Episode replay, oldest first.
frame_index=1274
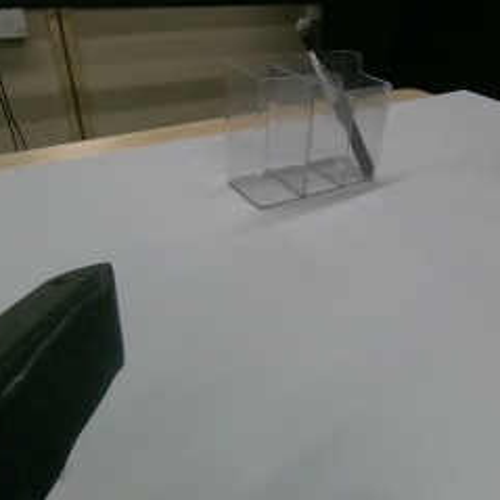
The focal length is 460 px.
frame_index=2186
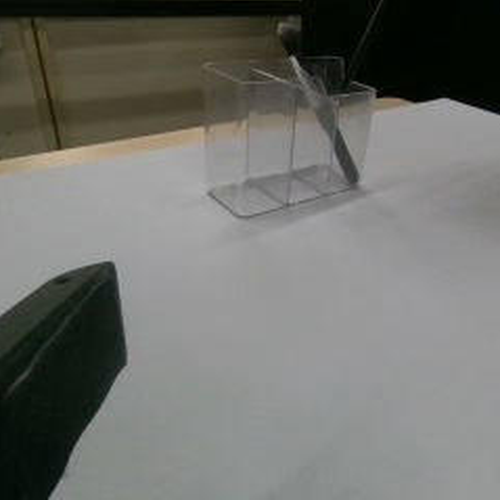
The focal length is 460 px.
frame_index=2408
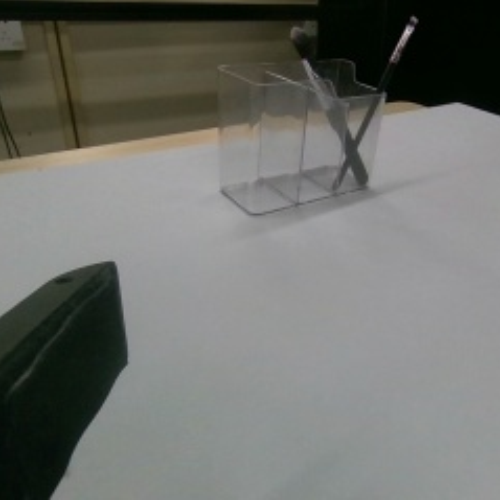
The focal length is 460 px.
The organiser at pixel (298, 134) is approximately 13.1 cm in width.
